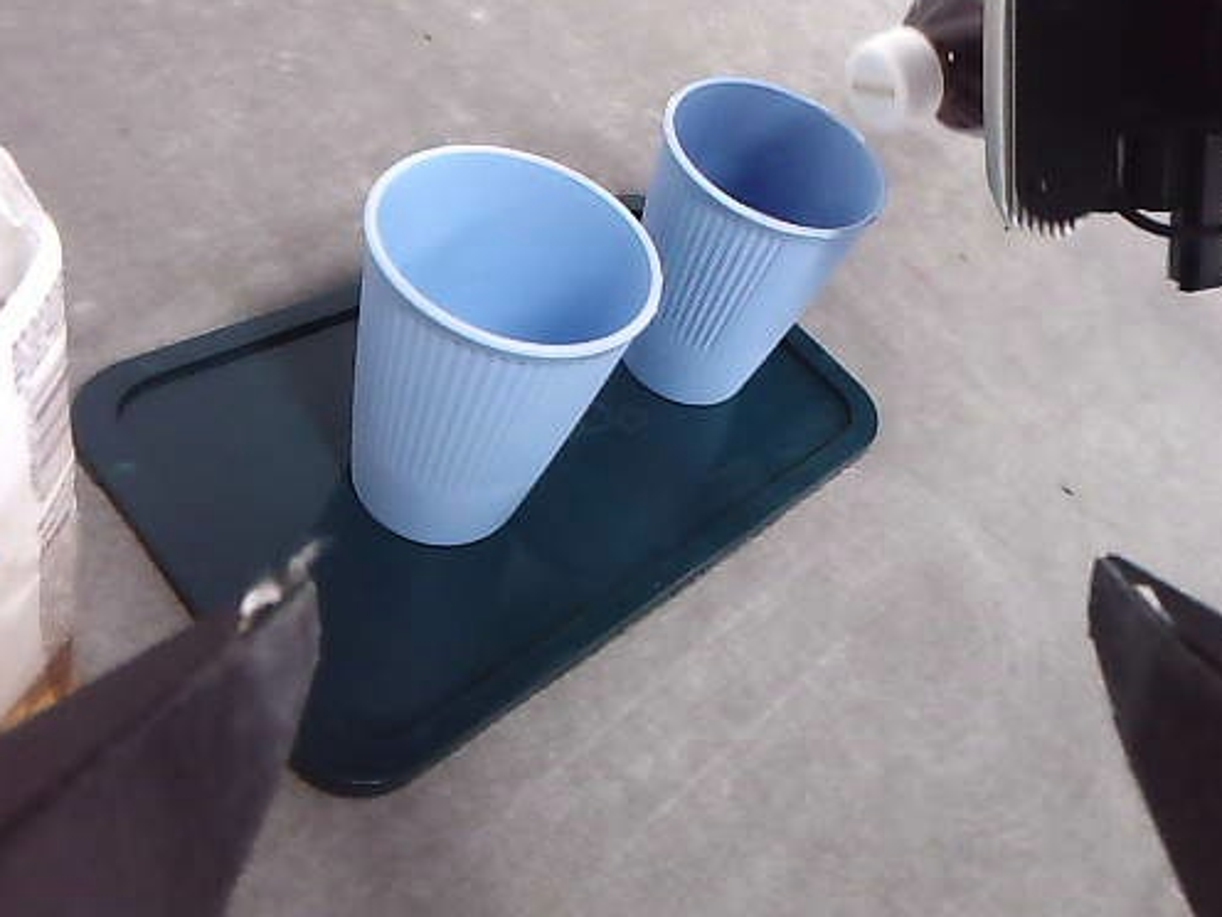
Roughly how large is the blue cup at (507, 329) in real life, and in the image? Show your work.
Real size ≈ 12.1 cm
Edges: (495, 527), (519, 153)
Size in pixels = √((519 - 495)² + (527 - 153)²) = 375 px
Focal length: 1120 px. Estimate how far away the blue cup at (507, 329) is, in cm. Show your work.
Depth = focal length · real size / size in pixels = 1120 · 12.1 / 375 = 36.1 cm
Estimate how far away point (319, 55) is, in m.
0.53
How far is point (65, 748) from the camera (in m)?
0.09
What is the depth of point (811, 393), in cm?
48.6
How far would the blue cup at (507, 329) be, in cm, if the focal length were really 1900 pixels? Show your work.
Depth = focal length · real size / size in pixels = 1900 · 12.1 / 375 = 61.3 cm
